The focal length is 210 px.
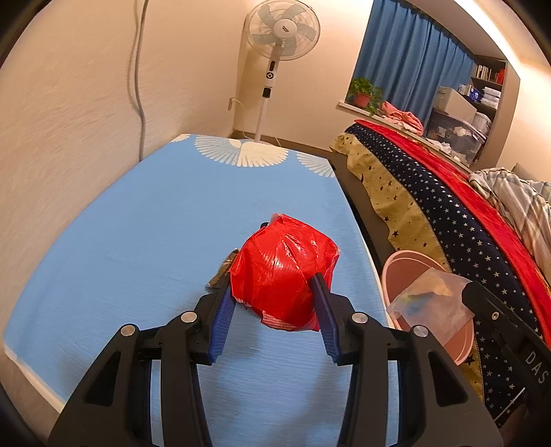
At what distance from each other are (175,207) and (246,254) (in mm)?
243

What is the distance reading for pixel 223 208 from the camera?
335mm

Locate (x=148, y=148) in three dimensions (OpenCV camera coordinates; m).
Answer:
(-0.295, -0.178, 0.406)

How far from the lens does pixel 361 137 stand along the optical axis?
90.5 cm

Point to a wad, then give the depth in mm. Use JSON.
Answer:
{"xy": [282, 272], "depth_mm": 111}

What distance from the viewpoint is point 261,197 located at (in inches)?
15.18

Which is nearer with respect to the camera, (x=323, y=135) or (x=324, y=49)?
(x=324, y=49)

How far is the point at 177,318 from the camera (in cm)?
7.3

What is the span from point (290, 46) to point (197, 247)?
127.1 cm

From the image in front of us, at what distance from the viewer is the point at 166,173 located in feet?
1.223

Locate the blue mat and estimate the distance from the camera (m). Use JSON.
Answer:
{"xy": [145, 241], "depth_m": 0.241}

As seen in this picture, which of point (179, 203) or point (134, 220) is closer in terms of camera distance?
point (134, 220)

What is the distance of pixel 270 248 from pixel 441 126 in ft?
8.814

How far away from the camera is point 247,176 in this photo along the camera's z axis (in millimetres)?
439

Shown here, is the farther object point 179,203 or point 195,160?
point 195,160

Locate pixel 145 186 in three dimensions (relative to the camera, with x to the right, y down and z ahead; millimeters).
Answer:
(-233, -68, 323)

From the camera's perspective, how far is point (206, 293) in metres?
0.213

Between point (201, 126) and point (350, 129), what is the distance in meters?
0.800

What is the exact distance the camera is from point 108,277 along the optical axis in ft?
0.603
